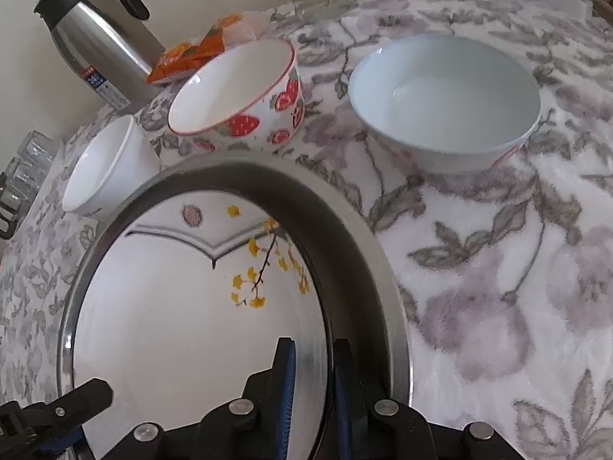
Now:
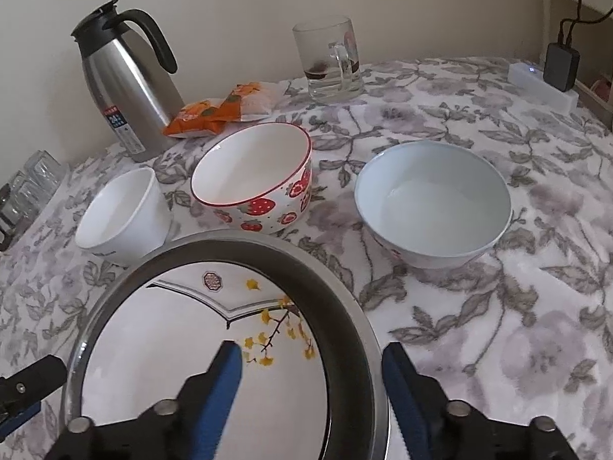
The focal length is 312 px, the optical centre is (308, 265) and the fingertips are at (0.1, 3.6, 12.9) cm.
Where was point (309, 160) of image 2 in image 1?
[293, 68]
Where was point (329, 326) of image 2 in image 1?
[328, 250]
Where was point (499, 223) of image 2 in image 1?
[529, 114]
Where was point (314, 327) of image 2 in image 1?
[307, 253]
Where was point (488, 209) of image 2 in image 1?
[512, 100]
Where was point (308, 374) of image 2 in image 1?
[305, 312]
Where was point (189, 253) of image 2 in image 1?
[167, 190]
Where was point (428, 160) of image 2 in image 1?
[434, 52]
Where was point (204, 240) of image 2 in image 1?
[180, 172]
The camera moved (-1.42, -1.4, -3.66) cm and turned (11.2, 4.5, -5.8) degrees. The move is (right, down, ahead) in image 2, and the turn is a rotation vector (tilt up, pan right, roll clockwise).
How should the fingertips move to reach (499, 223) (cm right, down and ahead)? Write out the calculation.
In image 1: (529, 114)
Lens distortion: too large to triangulate
Depth ≈ 17.9 cm
Right of the camera ≈ 12.8 cm
Down from the camera ≈ -2.8 cm
Offset = (right, down, depth) − fingertips = (12.8, -2.8, 17.9) − (0.1, 3.6, 12.9) = (12.7, -6.4, 5.0) cm
Between the fingers? no
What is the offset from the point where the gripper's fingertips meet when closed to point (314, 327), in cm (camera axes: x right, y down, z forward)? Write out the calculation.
In image 1: (307, 253)
Lens distortion: small
With the camera's turn undone = (307, 253) rotated by (-11.2, -4.5, 5.8) degrees = (280, 313)
Shift in x = 280 − 314 = -34 px
Pixels from centre = 280 − 308 = -28 px
Depth = (focal length × move right − pixels from centre × move ahead) / shift = (312 × (-1.42) − (-28) × (-3.66)) / (-34) = (-443.04 − 102.48) / (-34) = -545.52 / (-34) = 16.0 cm
Right of the camera = (x − centre x) × depth / focal length = (314 − 308) × 16.0 / 312 = 0.3 cm
Down from the camera = (y − centre y) × depth / focal length = (327 − 265) × 16.0 / 312 = 3.2 cm
Offset = (right, down, depth) − fingertips = (0.3, 3.2, 16.0) − (0.1, 3.6, 12.9) = (0.2, -0.4, 3.1) cm
Between the fingers? no
